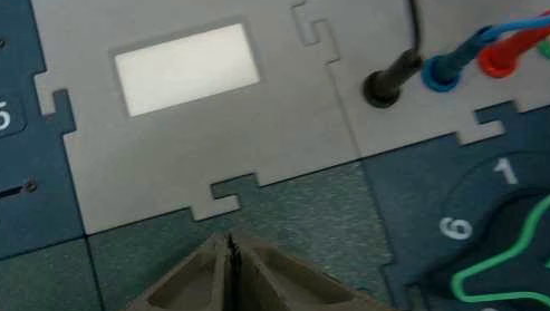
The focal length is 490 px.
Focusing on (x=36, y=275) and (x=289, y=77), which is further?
(x=289, y=77)

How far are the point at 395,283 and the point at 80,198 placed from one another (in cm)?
11.1

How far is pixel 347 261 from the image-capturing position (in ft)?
0.553

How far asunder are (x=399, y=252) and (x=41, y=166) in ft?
0.416

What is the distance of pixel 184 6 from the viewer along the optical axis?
0.179 metres

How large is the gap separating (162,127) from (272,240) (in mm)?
55

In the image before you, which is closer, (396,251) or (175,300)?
(175,300)

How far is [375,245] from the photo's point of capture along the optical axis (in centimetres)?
17.1

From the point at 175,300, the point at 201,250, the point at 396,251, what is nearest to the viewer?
the point at 175,300

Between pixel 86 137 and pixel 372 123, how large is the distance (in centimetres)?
10.2

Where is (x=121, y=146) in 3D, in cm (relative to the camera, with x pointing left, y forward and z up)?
(5.4, 16.4, 0.3)

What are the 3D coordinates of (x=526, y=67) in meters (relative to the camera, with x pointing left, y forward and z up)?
(-0.090, 0.194, 0.032)

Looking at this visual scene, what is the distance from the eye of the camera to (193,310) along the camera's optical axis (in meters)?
0.086

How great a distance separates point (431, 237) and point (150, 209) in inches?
3.81

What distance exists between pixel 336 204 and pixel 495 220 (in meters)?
0.054

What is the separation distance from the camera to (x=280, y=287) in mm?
98

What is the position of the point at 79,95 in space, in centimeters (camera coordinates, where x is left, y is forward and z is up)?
(7.0, 16.6, 2.2)

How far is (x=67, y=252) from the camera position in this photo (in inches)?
6.05

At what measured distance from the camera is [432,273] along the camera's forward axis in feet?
0.566

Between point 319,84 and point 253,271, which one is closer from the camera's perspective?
point 253,271

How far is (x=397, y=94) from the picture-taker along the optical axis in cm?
18.1

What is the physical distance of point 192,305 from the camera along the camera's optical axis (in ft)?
0.287

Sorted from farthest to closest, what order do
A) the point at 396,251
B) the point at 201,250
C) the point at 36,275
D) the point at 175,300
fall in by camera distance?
the point at 396,251 → the point at 36,275 → the point at 201,250 → the point at 175,300
